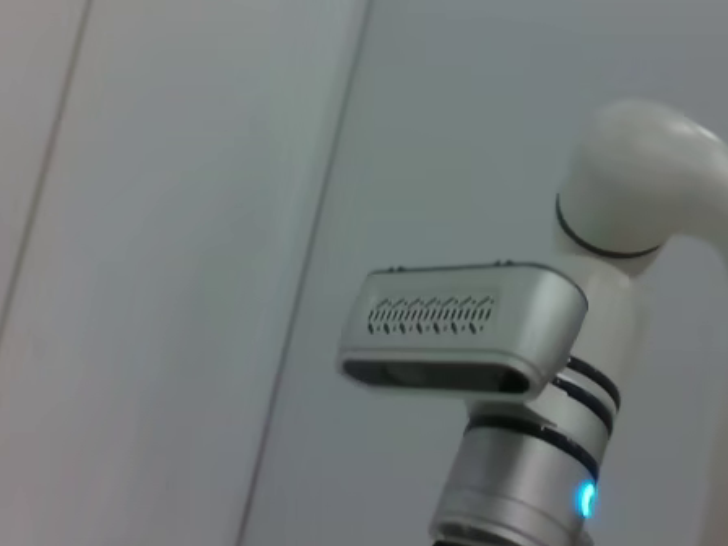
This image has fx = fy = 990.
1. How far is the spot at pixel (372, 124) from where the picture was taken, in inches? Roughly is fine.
36 in
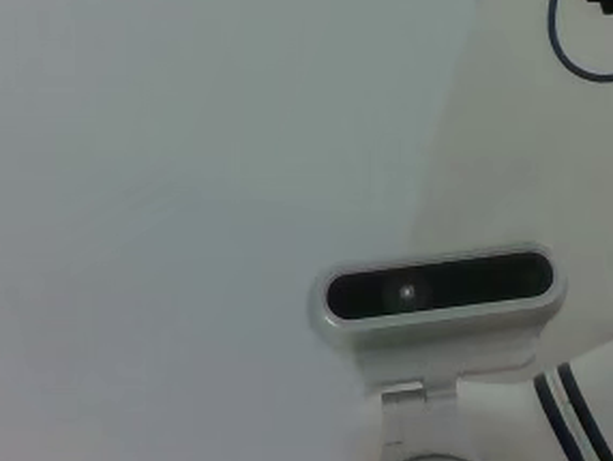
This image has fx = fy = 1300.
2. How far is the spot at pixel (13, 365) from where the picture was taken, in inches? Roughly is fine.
32 in
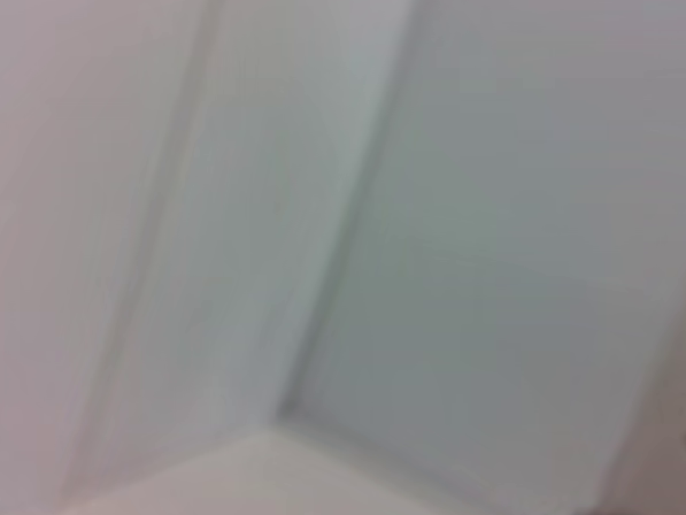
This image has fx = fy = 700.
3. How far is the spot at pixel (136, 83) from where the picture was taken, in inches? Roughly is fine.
20 in
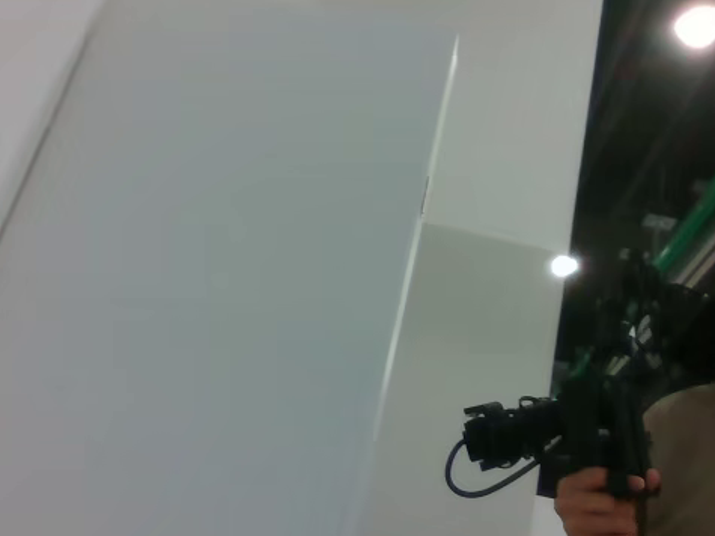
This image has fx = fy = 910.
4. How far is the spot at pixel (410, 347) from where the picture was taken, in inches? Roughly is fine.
76 in
